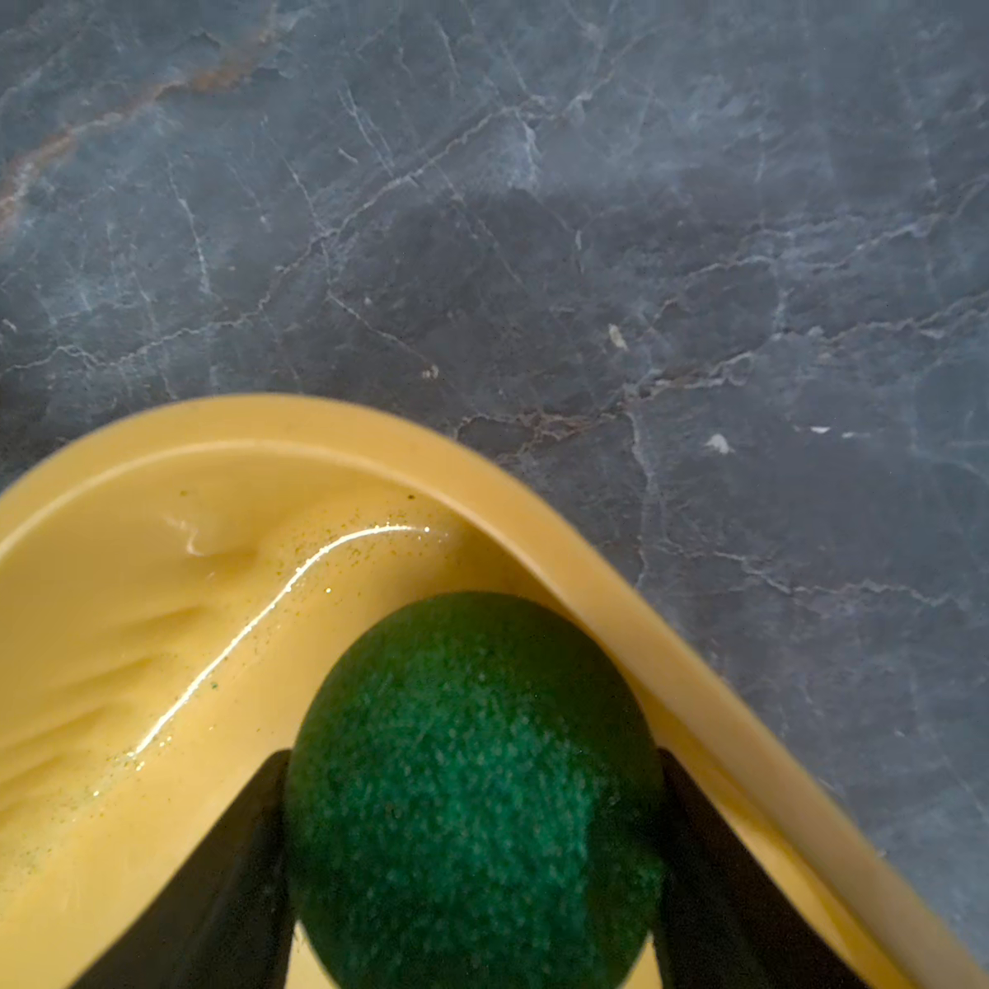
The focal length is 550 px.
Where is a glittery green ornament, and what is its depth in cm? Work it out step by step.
Pixel: (474, 797)
Edges: (284, 790), (663, 790)
Apparent size = 663 - 284 = 379 px
True size: about 4.9 cm
Distance from the camera = focal length * true size / apparent size = 550 * 4.9 / 379 = 7.1 cm
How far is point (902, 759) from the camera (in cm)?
11.3
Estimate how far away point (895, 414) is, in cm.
11.3
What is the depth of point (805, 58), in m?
0.115
